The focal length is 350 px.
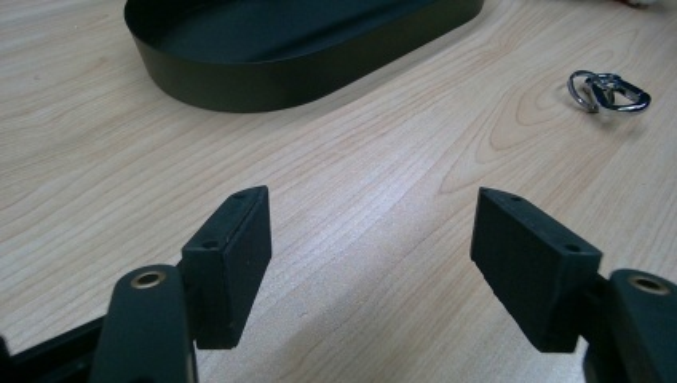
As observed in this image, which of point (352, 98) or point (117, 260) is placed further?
point (352, 98)

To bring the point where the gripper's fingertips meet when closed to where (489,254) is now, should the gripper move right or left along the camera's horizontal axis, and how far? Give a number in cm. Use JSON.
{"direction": "right", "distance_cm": 2.9}

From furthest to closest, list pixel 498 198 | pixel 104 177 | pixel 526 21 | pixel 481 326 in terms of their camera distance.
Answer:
1. pixel 526 21
2. pixel 104 177
3. pixel 481 326
4. pixel 498 198

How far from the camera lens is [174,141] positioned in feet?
0.60

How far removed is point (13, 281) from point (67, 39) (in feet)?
0.64

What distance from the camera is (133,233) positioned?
0.15m

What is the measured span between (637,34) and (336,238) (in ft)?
0.97

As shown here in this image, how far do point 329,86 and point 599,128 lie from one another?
157mm

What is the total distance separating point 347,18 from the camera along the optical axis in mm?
266

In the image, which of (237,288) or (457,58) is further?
(457,58)

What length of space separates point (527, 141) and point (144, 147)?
8.03 inches

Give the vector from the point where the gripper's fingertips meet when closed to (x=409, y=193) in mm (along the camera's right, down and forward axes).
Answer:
(24, -6, 51)

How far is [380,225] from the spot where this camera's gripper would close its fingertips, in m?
0.04

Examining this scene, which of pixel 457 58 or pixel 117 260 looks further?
pixel 457 58

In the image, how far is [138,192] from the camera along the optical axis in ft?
0.53

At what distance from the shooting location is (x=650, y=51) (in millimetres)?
250

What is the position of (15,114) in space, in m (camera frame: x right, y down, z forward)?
(-0.181, -0.044, 0.193)

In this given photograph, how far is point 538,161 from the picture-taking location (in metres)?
0.18

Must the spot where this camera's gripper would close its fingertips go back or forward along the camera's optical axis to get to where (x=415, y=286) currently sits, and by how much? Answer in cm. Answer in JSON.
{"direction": "forward", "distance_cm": 2.2}

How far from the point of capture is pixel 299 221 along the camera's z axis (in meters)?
0.15

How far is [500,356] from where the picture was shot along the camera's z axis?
120 mm

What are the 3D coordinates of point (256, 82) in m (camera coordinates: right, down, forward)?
(-0.044, -0.058, 0.184)

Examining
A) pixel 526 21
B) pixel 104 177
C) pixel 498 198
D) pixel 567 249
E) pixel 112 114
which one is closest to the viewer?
pixel 567 249

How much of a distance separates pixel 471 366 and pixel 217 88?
0.569ft

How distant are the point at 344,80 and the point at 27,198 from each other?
0.17m

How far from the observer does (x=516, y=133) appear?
0.630 ft

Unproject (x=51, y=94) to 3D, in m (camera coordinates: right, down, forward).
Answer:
(-0.171, -0.058, 0.204)
